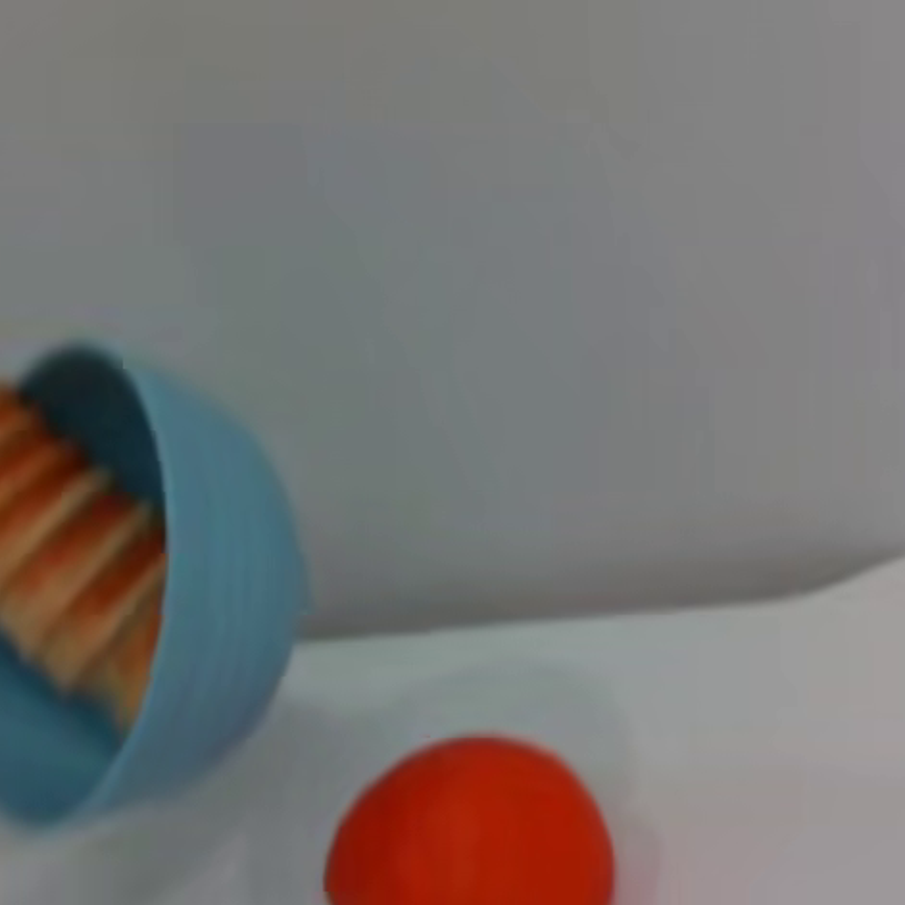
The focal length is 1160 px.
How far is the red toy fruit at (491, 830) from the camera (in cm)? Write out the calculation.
Physical size ≈ 7.8 cm
Endpoints: (339, 830), (606, 830)
Size in the image = 606 - 339 = 267 px
Distance from the camera = focal length * physical size / size in the image = 1160 * 7.8 / 267 = 33.9 cm
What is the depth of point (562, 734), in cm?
44.8
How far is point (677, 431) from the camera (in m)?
0.490
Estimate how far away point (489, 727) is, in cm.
47.2
